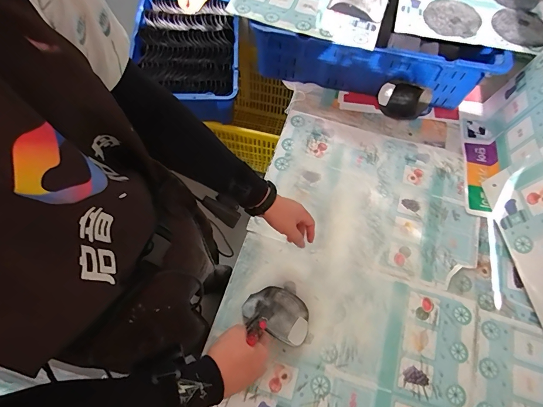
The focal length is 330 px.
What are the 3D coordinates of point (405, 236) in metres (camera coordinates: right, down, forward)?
(0.324, 0.083, 0.790)

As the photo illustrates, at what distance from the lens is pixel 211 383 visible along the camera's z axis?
0.406m

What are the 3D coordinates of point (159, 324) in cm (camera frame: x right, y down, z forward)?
(-16.4, 17.9, 46.4)

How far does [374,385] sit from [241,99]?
1630mm

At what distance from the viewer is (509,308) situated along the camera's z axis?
722mm

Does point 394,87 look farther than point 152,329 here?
Yes

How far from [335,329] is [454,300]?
10.97 inches

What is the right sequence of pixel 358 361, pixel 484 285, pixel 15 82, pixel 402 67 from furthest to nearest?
pixel 402 67
pixel 484 285
pixel 358 361
pixel 15 82

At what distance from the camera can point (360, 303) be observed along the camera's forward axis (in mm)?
710

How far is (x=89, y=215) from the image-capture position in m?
0.309

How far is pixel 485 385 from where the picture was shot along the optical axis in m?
0.643

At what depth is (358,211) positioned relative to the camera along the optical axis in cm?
81.2

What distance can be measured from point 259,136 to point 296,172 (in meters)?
0.626

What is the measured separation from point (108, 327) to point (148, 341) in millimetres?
88

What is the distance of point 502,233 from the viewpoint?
0.791 meters

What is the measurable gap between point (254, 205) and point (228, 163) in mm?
84

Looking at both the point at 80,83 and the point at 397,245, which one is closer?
the point at 80,83

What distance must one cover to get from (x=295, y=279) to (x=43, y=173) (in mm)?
568

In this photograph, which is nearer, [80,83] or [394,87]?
[80,83]

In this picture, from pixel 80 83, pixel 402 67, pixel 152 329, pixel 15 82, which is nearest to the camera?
pixel 15 82

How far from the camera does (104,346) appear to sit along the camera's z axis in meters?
0.403

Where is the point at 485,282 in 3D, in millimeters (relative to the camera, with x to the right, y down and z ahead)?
(496, 187, 752)

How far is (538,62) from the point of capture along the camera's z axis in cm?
86.1
